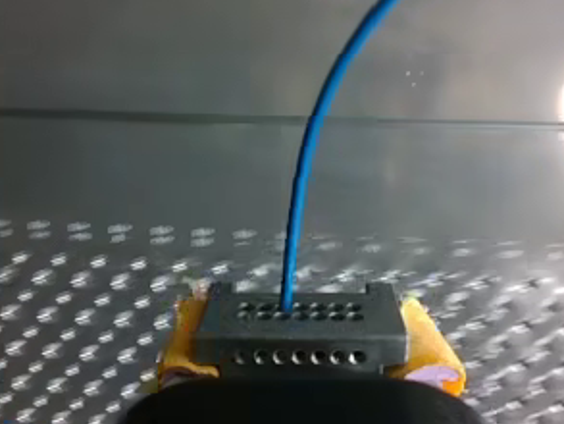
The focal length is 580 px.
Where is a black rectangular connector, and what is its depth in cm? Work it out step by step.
Location: (341, 336)
Edge pixels: (199, 330), (405, 330)
Apparent size = 405 - 199 = 206 px
Physical size ≈ 3.9 cm
Depth = focal length · physical size / apparent size = 580 · 3.9 / 206 = 11.0 cm
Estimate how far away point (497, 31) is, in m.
0.233
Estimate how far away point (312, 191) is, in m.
0.260
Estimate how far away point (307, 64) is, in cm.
24.5
